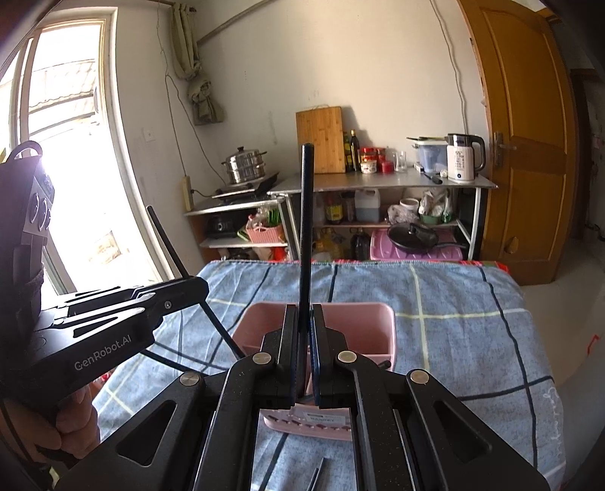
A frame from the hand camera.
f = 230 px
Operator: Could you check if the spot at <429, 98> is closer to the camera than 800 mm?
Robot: no
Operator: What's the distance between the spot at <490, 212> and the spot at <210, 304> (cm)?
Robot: roughly 138.2 cm
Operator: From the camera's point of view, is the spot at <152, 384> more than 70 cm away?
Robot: no
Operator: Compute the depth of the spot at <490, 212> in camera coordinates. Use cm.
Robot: roughly 95.8 cm
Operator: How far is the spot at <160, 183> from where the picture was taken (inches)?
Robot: roughly 47.5 in
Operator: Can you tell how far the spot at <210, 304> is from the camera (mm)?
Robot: roughly 482 mm
